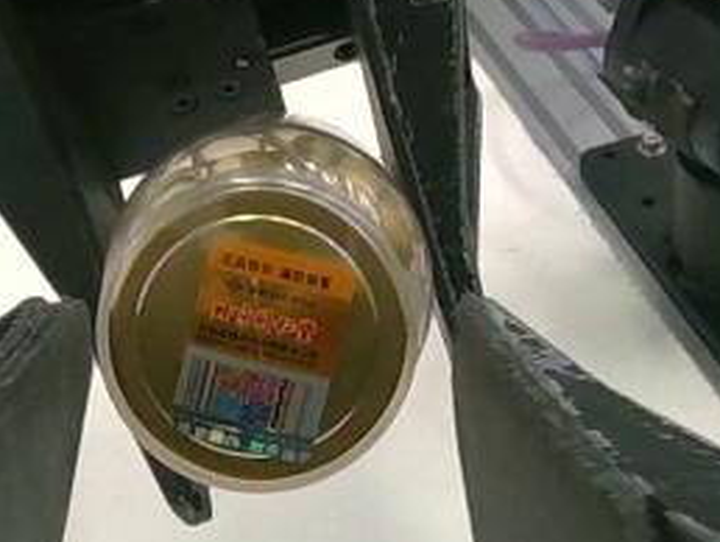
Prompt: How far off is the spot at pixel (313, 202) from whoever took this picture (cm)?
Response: 13.1 centimetres

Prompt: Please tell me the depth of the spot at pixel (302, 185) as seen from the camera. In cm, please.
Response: 13.3 centimetres

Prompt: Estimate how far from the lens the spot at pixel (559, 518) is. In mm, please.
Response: 96 millimetres

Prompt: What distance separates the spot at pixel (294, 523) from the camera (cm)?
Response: 42.2 centimetres

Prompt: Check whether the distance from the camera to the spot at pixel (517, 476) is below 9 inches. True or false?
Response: true

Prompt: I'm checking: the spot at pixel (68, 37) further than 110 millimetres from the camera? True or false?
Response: true

